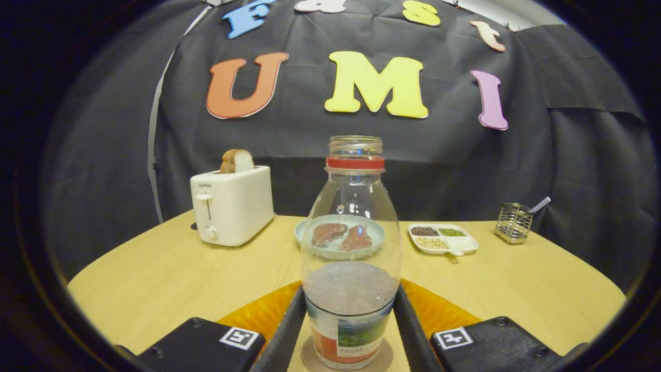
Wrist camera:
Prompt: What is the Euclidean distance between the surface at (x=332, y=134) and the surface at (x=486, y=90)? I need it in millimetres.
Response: About 666 millimetres.

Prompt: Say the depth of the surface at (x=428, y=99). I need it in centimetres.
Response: It's about 61.5 centimetres away.

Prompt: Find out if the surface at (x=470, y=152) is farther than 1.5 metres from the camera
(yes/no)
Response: No.

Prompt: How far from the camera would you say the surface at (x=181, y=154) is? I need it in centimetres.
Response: The camera is 62.5 centimetres from the surface at (x=181, y=154).

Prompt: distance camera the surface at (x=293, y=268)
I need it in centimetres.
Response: Somewhere near 33.2 centimetres.

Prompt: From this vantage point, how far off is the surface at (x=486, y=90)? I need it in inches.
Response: Close to 23.4 inches.

